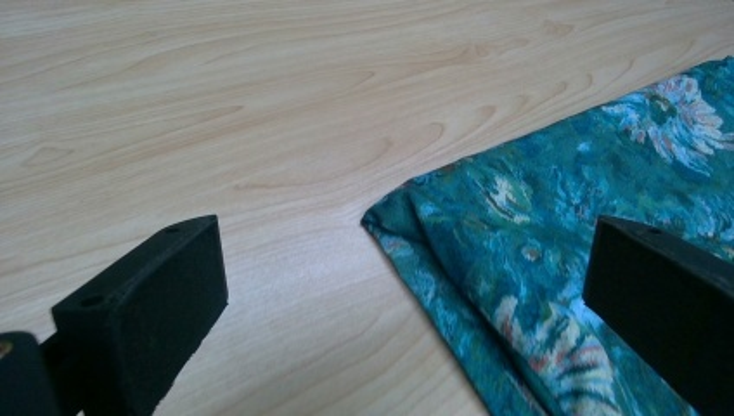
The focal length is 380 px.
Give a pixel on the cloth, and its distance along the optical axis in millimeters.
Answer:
[554, 260], 185 millimeters

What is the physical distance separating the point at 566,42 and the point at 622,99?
0.10 metres

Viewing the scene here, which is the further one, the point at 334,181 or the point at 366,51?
the point at 366,51

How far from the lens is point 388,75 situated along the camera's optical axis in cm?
27.6

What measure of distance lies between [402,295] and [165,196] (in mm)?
130

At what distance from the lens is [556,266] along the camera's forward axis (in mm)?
185

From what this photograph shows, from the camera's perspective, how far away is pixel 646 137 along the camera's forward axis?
0.27 m

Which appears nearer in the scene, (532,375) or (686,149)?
(532,375)

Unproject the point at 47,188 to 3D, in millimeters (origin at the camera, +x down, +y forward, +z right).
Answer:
(-10, 183, -157)

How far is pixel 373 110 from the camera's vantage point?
253 mm

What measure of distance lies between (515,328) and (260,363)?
109mm

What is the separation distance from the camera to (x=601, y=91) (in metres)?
0.31

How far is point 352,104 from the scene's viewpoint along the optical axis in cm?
25.2

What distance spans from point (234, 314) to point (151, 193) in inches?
3.13

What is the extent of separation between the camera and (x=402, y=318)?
0.18 meters

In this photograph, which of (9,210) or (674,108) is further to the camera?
(674,108)

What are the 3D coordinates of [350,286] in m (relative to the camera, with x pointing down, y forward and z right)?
(0.038, 0.182, -0.008)

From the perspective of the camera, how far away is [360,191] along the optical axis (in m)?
0.21
